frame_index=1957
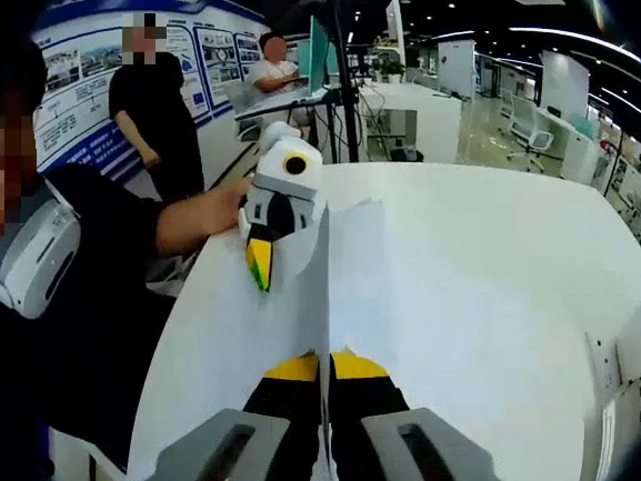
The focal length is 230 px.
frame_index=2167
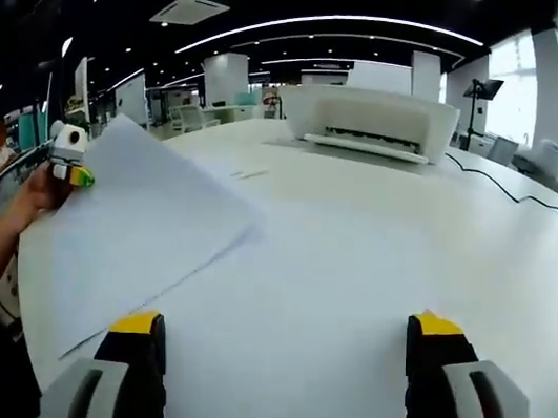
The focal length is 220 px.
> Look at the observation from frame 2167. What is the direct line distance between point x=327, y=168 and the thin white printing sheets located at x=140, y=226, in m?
0.29 m
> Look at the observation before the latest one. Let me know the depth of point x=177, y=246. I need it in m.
0.39 m
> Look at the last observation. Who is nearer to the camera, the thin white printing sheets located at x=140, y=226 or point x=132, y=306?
Point x=132, y=306
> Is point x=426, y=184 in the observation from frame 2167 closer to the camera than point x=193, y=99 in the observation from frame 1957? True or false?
True
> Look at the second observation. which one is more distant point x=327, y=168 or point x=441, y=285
Point x=327, y=168
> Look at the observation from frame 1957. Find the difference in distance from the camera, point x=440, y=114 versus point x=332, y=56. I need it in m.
0.31 m
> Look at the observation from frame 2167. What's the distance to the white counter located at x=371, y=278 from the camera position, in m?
0.14 m
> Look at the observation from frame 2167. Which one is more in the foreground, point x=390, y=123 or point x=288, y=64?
Point x=390, y=123
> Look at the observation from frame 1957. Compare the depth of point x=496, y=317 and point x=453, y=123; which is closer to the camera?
Point x=496, y=317
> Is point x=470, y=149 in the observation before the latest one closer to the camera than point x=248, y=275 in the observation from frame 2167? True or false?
False
